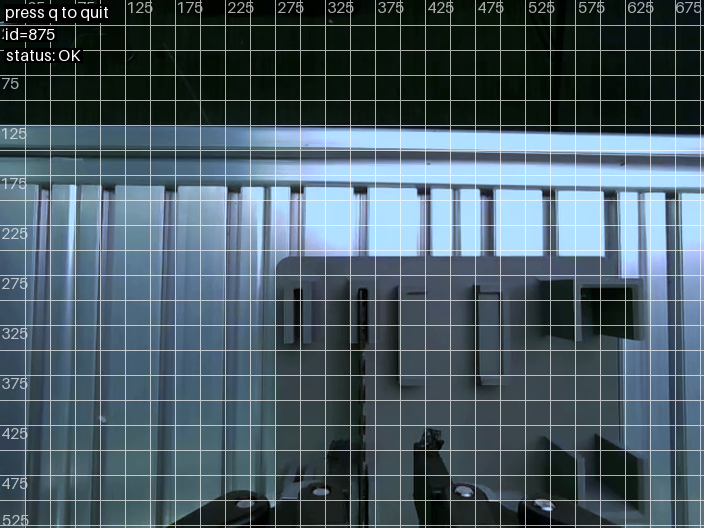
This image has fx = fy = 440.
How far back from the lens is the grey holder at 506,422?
Around 26.2 centimeters.
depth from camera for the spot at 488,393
Around 26.2 centimeters.
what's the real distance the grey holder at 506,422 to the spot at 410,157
Around 17.3 centimeters.
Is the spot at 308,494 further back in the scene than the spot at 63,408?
No.
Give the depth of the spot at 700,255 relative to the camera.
Around 27.4 centimeters.
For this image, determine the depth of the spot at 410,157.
Around 27.5 centimeters.
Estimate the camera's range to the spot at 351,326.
Around 24.4 centimeters.
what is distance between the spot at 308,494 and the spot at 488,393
Around 18.4 centimeters.
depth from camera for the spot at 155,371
Around 26.6 centimeters.
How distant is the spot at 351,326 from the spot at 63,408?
Around 18.6 centimeters.
